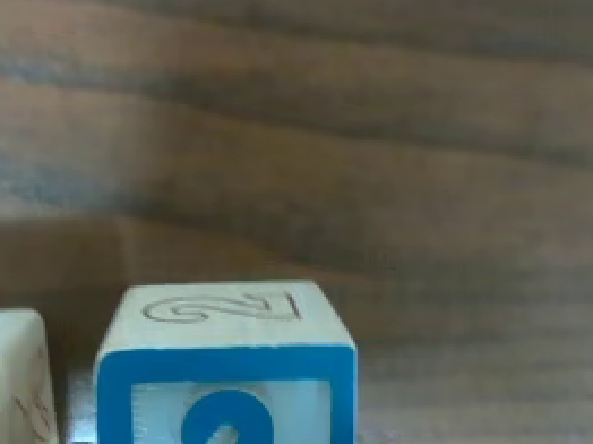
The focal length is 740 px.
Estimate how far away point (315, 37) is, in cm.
10.8
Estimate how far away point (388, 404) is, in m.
0.116
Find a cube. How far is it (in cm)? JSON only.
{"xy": [227, 356], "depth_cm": 8.4}
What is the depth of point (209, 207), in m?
0.111
